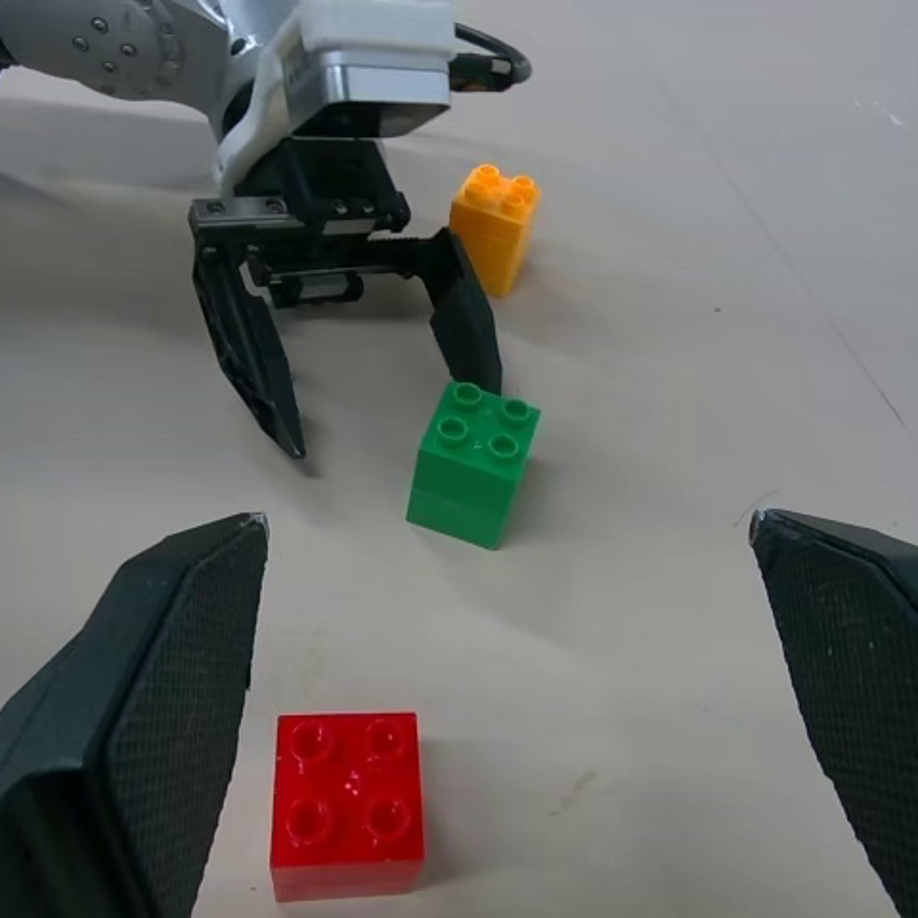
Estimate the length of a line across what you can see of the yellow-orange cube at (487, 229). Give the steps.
Real span ≈ 3.2 cm
Endpoints: (451, 217), (529, 243)
Span in the image = √((529 − 451)² + (243 − 217)²) = 82 px
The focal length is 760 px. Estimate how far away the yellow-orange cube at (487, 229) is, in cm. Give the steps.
Depth = focal length × real span / span in the image = 760 × 3.2 / 82 = 29.7 cm
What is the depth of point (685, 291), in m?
0.33
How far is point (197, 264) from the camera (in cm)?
24.1
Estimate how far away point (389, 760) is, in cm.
15.3
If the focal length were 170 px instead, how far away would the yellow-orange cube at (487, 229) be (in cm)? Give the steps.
Depth = focal length × real span / span in the image = 170 × 3.2 / 82 = 6.6 cm
